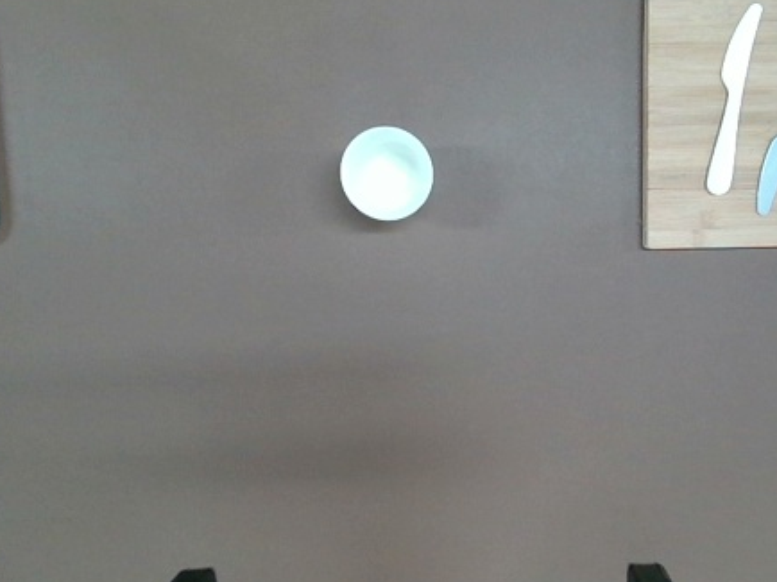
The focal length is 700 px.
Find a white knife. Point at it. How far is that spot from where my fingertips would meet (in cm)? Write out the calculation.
Where the fingertips would meet: at (422, 575), depth ≈ 16.4 cm
White knife: at (720, 176), depth ≈ 63.8 cm
Ahead = object depth − fingertip depth = 63.8 − 16.4 = 47.4 cm
Right of the fingertips ≈ 24.4 cm
Down from the fingertips ≈ -19.5 cm
Total distance = √(ahead² + right² + down²) = √(47.4² + 24.4² + (-19.5)²) = 56.8 cm
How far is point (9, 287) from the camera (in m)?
0.654
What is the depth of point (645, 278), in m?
0.664
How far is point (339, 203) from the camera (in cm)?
65.1
